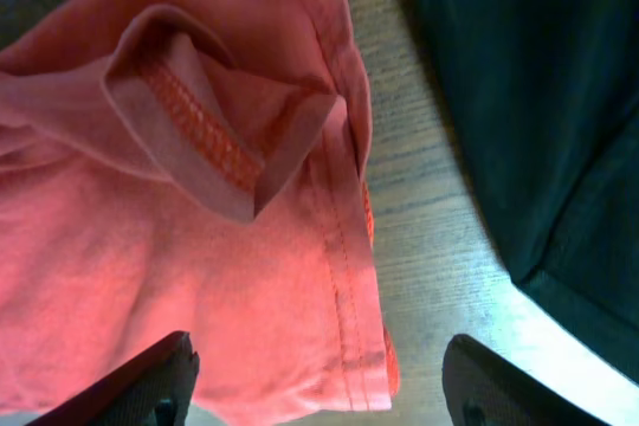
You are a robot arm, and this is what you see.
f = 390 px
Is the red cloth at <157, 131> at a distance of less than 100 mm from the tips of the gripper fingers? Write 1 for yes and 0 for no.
1
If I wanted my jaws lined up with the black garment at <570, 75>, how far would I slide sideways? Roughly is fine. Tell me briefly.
My estimate is 69 mm to the right.
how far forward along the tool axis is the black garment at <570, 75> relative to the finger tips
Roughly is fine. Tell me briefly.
40 mm.
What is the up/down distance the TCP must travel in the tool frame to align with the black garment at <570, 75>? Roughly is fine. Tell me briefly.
62 mm up.
